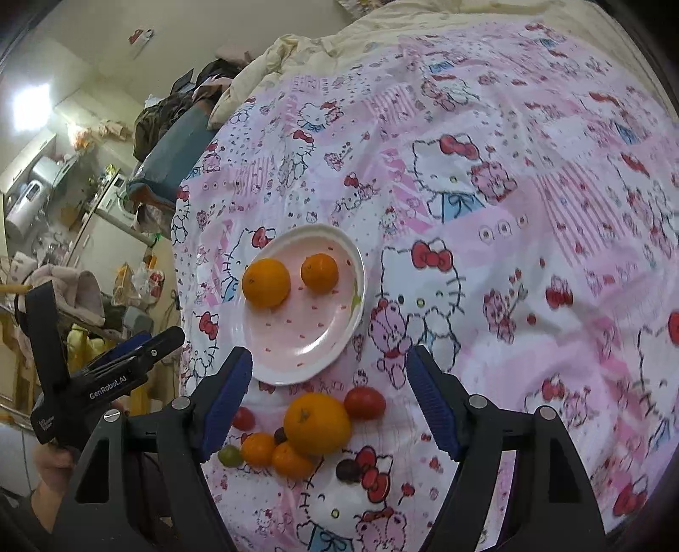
The true width of the small mandarin is 43 mm.
From the lens, the patterned bedsheet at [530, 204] is about 190 mm away.
The distance from the camera to the pink plate is 301 mm.
